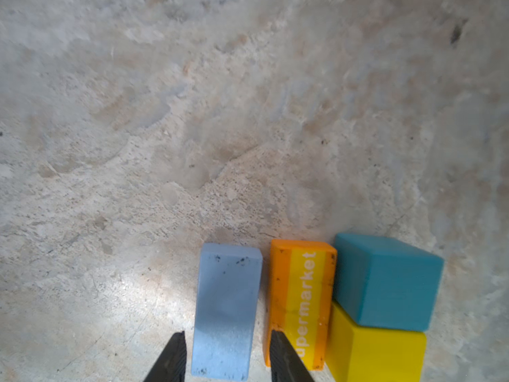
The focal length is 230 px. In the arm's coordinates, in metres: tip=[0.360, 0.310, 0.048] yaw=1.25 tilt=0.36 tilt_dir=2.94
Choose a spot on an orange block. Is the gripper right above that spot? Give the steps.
Orange block: pixel (301, 302)
Spot straight below the gripper: (225, 331)
Offset right in the image ≈ 0.035 m
Offset up in the image ≈ 0.011 m
Image right, in the arm's axes = (cos(yaw), sin(yaw)) = (cos(1.25), sin(1.25)) = (0.315, 0.949)
Image up, in the arm's axes = (-sin(yaw), cos(yaw)) = (-0.949, 0.315)
Move = offset right × image right + offset up × image up = 0.035 × (0.315, 0.949) + 0.011 × (-0.949, 0.315) = (0.001, 0.037) m
New position = tip + move = (0.360, 0.310) + (0.001, 0.037) = (0.361, 0.347) m
Distance to move = √(0.001² + 0.037²) = 0.037 m
Lined up (within 0.02 m)? 0.037 ≥ 0.02, so no
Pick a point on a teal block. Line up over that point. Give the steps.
Teal block: pixel (386, 281)
Spot straight below the gripper: (225, 331)
Offset right in the image ≈ 0.064 m
Offset up in the image ≈ 0.027 m
Image right, in the arm's axes = (cos(yaw), sin(yaw)) = (cos(1.25), sin(1.25)) = (0.315, 0.949)
Image up, in the arm's axes = (-sin(yaw), cos(yaw)) = (-0.949, 0.315)
Move = offset right × image right + offset up × image up = 0.064 × (0.315, 0.949) + 0.027 × (-0.949, 0.315) = (-0.005, 0.069) m
New position = tip + move = (0.360, 0.310) + (-0.005, 0.069) = (0.355, 0.379) m
Distance to move = √((-0.005)² + 0.069²) = 0.069 m
Already lined up (within 0.02 m)? 0.069 ≥ 0.02, so no
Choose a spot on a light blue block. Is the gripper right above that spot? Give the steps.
Light blue block: pixel (224, 312)
Spot straight below the gripper: (225, 331)
Offset right in the image ≈ 0.000 m
Offset up in the image ≈ 0.009 m
Image right, in the arm's axes = (cos(yaw), sin(yaw)) = (cos(1.25), sin(1.25)) = (0.315, 0.949)
Image up, in the arm's axes = (-sin(yaw), cos(yaw)) = (-0.949, 0.315)
Move = offset right × image right + offset up × image up = 0.000 × (0.315, 0.949) + 0.009 × (-0.949, 0.315) = (-0.009, 0.003) m
New position = tip + move = (0.360, 0.310) + (-0.009, 0.003) = (0.351, 0.313) m
Distance to move = √((-0.009)² + 0.003²) = 0.009 m
Lined up (within 0.02 m)? 0.009 < 0.02, so yes
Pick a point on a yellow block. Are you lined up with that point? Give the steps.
Yellow block: pixel (376, 359)
Spot straight below the gripper: (225, 331)
Offset right in the image ≈ 0.063 m
Offset up in the image ≈ -0.004 m
Image right, in the arm's axes = (cos(yaw), sin(yaw)) = (cos(1.25), sin(1.25)) = (0.315, 0.949)
Image up, in the arm's axes = (-sin(yaw), cos(yaw)) = (-0.949, 0.315)
Move = offset right × image right + offset up × image up = 0.063 × (0.315, 0.949) + (-0.004) × (-0.949, 0.315) = (0.024, 0.059) m
New position = tip + move = (0.360, 0.310) + (0.024, 0.059) = (0.384, 0.369) m
Distance to move = √(0.024² + 0.059²) = 0.064 m
Lined up (within 0.02 m)? 0.064 ≥ 0.02, so no
